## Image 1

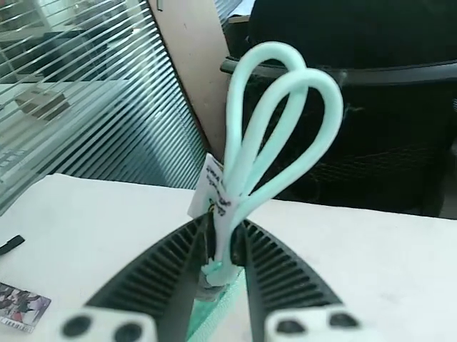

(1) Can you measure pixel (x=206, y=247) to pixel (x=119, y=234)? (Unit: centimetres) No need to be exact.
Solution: 49
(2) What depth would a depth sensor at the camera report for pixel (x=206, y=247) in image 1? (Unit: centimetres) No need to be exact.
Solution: 13
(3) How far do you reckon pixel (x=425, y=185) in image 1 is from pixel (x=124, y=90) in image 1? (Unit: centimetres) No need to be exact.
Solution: 93
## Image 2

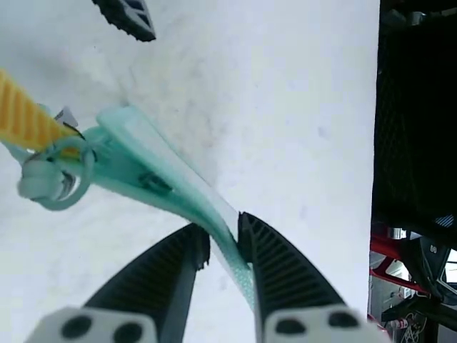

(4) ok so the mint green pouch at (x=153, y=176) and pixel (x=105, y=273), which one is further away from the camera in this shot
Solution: pixel (x=105, y=273)
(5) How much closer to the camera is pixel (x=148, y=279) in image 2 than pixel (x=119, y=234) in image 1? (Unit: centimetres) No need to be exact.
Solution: 48
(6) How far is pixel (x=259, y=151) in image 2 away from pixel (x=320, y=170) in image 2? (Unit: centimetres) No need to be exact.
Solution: 10
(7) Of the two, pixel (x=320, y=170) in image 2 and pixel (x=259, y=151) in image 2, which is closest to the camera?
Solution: pixel (x=259, y=151) in image 2
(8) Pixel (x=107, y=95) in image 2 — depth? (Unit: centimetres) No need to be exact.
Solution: 27
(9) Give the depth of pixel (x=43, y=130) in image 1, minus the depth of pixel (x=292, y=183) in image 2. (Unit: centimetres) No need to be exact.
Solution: 45
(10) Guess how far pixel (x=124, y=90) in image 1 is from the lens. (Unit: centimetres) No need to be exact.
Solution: 108
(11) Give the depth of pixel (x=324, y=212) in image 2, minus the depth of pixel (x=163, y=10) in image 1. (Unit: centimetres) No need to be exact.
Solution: -69
